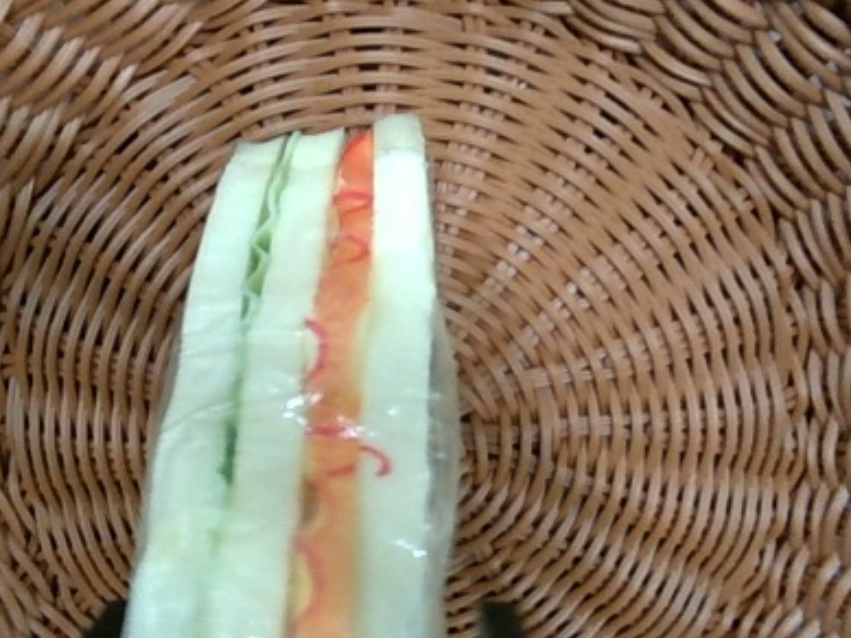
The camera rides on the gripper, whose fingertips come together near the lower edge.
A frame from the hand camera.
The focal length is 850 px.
Where do I need to move, side to side and up and down, to be pointing at the sandwich @ (300, 529)? (Unit: cm) Roughly is fine. 0 to the left, 3 up
